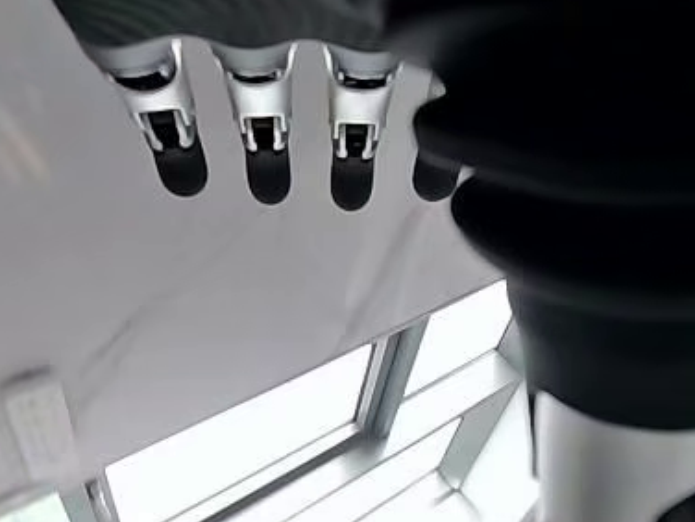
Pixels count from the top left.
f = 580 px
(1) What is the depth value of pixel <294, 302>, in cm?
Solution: About 105.1 cm from the camera.
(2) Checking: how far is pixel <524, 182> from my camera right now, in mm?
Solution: Its depth is about 64 mm.
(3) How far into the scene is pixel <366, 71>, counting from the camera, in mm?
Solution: Roughly 138 mm from the viewpoint.
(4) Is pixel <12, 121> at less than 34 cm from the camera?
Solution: no
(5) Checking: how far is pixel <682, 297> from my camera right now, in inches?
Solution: Pixel <682, 297> sits about 2.4 in away.
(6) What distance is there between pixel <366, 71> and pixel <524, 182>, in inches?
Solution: Looks like 3.3 in.
